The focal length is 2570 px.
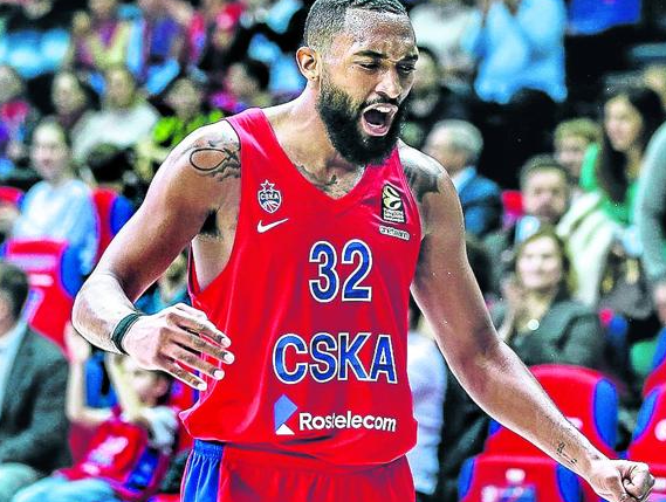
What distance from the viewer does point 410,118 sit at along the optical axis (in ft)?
48.5

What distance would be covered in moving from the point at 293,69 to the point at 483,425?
4642 millimetres

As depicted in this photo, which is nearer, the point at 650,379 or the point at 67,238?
the point at 650,379

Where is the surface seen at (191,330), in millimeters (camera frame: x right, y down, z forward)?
(-288, 162, 5220)

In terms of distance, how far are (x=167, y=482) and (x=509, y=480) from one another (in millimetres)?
2402

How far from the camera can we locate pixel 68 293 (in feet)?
53.0

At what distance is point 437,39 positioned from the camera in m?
15.3

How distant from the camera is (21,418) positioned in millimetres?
15134

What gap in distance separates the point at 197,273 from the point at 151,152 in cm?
1021

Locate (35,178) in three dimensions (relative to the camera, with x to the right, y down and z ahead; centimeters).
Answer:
(-206, -50, 1779)

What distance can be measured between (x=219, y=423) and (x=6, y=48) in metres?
14.1

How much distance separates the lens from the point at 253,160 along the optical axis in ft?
21.5

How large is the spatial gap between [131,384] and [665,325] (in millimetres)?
3519

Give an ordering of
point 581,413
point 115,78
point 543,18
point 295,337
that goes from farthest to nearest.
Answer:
1. point 115,78
2. point 543,18
3. point 581,413
4. point 295,337

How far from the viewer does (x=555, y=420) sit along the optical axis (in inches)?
263

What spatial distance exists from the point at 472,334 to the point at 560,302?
5.60 metres

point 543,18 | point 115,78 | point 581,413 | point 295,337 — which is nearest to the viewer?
point 295,337

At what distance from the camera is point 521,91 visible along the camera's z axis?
1443 centimetres

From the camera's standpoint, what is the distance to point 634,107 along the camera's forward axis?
43.3 feet

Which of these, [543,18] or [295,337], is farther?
[543,18]

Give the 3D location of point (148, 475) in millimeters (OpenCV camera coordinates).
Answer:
(-1000, 1215, 13881)

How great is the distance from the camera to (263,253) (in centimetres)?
644

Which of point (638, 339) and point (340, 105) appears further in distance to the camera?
point (638, 339)
